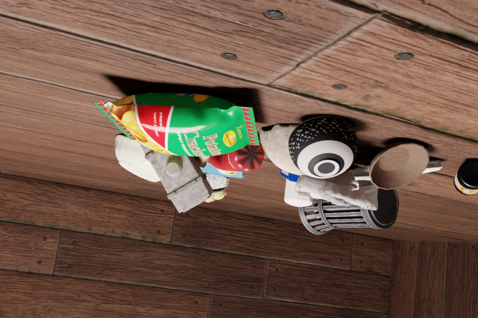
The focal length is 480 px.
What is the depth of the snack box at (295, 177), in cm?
117.8
